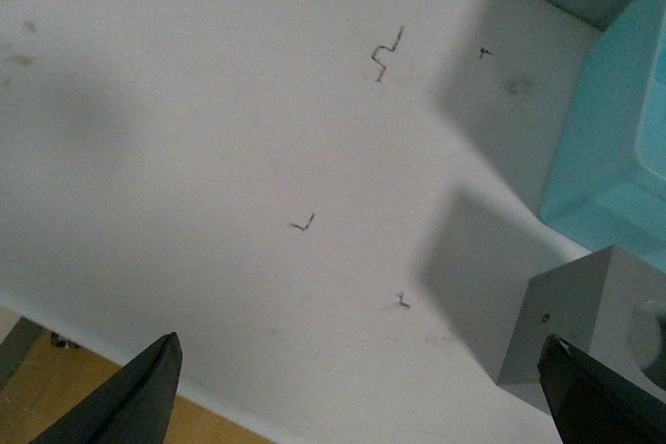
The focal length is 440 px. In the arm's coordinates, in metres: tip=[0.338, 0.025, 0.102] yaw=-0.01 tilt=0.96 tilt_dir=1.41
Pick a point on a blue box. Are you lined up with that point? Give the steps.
Blue box: at (605, 189)
Going straight down, the gripper lands at: (253, 404)
Gap right in the image ≈ 0.212 m
Gap up in the image ≈ 0.133 m
Image right, in the arm's axes = (cos(yaw), sin(yaw)) = (cos(-0.01), sin(-0.01)) = (1.000, -0.010)
Image up, in the arm's axes = (-sin(yaw), cos(yaw)) = (0.010, 1.000)
Move = gap right × image right + gap up × image up = 0.212 × (1.000, -0.010) + 0.133 × (0.010, 1.000) = (0.213, 0.131) m
New position = tip + move = (0.338, 0.025) + (0.213, 0.131) = (0.551, 0.156) m
Distance to move = √(0.213² + 0.131²) = 0.250 m
Lined up (within 0.02 m)? 0.250 ≥ 0.02, so no
